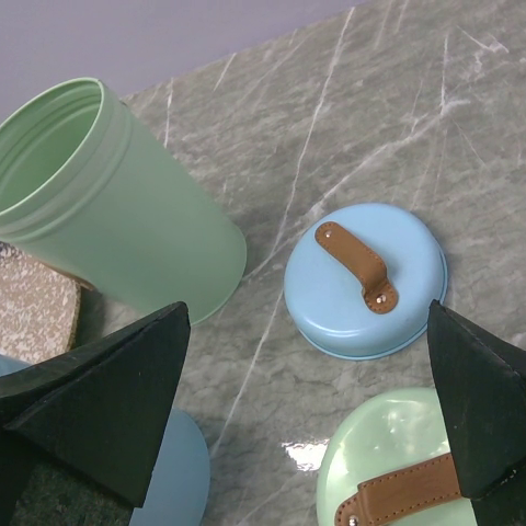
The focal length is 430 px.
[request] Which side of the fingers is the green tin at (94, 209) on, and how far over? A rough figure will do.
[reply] Left: 12 centimetres
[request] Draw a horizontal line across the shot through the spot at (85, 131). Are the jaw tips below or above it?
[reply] Below
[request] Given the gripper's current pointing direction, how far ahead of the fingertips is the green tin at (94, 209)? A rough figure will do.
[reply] 9 centimetres
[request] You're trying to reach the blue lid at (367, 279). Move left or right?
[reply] Right
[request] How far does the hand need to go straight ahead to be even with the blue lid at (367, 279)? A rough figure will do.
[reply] 7 centimetres
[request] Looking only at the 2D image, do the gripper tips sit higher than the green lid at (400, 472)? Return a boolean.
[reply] True
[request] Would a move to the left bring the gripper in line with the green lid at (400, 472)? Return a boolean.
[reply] False
